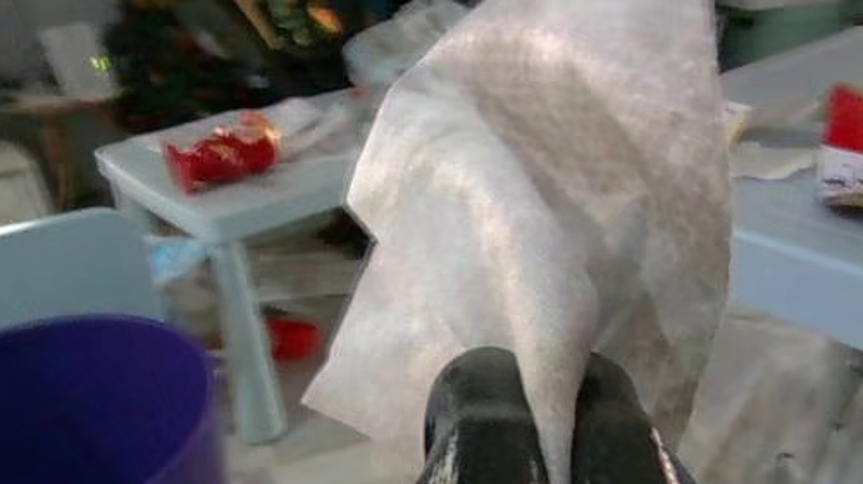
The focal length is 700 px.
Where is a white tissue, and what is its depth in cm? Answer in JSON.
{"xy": [562, 178], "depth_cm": 11.6}
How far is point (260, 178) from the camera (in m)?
1.236
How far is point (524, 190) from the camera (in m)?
0.101
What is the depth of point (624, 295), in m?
0.114
